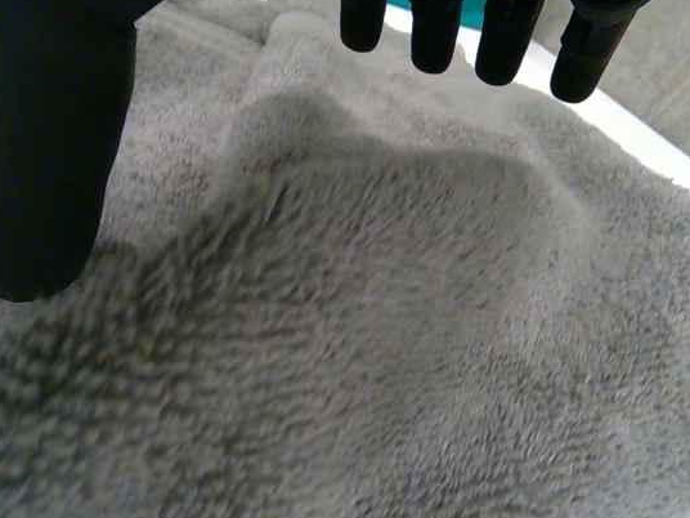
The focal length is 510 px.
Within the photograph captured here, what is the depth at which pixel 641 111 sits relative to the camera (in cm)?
66.5

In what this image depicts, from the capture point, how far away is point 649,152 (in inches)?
20.69

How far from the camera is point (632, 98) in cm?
67.0

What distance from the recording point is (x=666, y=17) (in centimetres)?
63.0

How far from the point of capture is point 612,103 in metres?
0.656

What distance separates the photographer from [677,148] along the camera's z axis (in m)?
0.640
